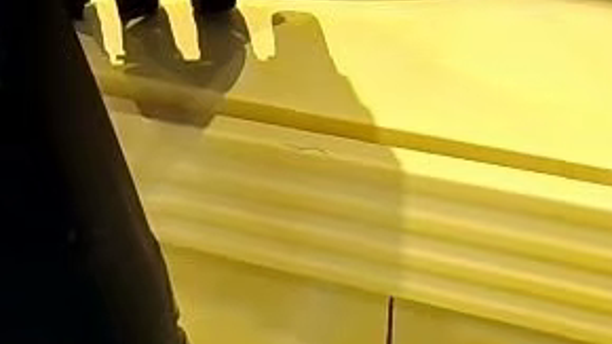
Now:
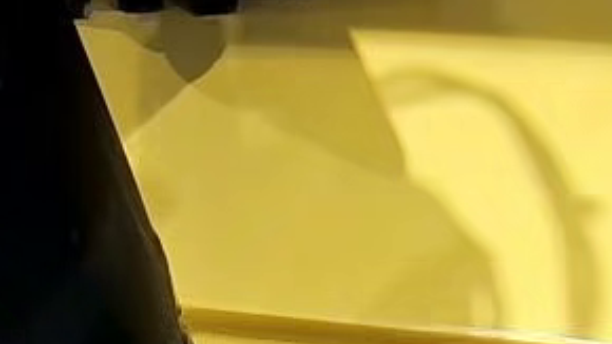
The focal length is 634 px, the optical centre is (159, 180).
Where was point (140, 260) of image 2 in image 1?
on the gripper
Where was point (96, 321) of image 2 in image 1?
on the gripper
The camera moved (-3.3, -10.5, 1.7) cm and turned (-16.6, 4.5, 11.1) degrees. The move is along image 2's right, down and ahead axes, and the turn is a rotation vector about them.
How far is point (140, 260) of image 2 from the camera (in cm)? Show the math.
In image 1: it moves with the camera, so can't triangulate
Depth by eye ≈ 7.2 cm
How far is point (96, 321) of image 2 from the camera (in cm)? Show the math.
In image 1: it moves with the camera, so can't triangulate
Depth by eye ≈ 6.7 cm
